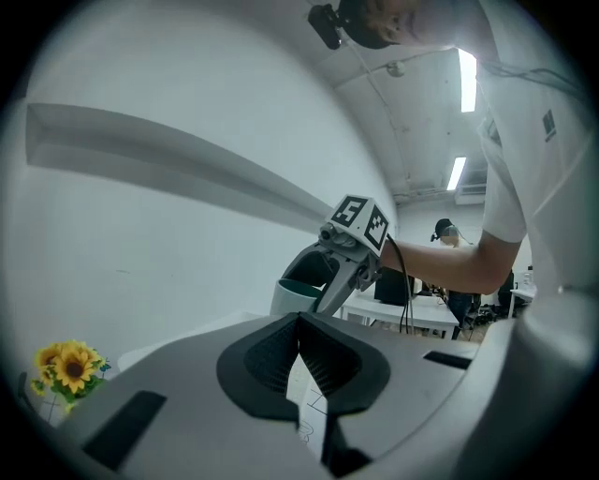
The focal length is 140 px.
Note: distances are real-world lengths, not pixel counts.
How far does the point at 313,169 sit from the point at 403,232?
4.03 metres

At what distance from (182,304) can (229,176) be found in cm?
53.0

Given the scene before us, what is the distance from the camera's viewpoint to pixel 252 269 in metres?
0.61

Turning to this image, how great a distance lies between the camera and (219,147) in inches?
14.80

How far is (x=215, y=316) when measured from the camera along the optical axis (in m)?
0.47

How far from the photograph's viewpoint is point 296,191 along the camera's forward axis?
0.68 m

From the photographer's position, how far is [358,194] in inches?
48.64

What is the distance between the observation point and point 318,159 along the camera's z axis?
77.6cm

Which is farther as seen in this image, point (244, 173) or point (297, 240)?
point (297, 240)

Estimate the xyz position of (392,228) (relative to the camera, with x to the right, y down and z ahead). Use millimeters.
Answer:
(2145, -269, 2896)

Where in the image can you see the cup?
[297, 295]

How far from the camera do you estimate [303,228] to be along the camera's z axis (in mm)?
868

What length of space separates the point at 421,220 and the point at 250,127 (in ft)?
14.78

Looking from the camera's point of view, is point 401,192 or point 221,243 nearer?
point 221,243

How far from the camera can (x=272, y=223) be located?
0.70m

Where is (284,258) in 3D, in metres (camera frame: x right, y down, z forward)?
(-0.075, 0.098, 0.751)

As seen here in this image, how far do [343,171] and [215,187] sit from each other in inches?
36.02

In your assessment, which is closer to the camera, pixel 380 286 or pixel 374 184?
pixel 380 286
